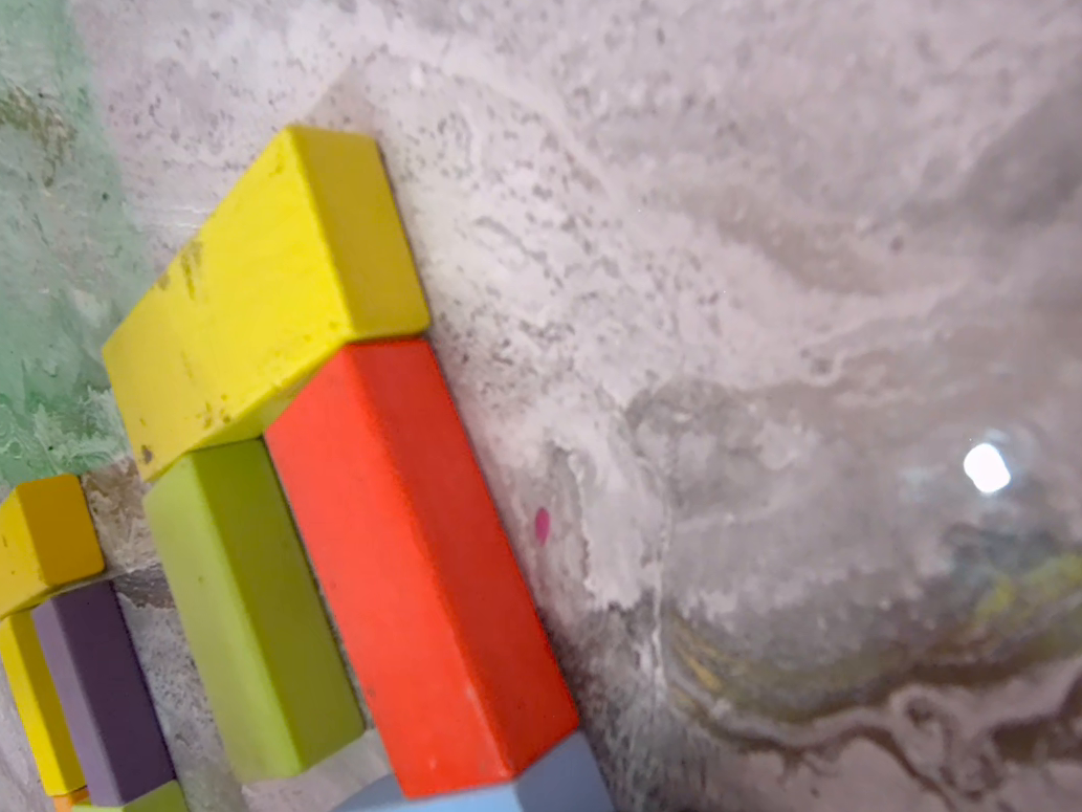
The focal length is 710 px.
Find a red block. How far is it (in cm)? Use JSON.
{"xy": [375, 459], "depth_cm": 9.7}
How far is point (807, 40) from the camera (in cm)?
6.8
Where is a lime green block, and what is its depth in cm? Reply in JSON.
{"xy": [236, 564], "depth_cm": 13.4}
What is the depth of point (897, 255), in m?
0.07
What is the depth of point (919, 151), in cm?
6.4
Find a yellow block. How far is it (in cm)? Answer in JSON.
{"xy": [32, 551], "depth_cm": 20.5}
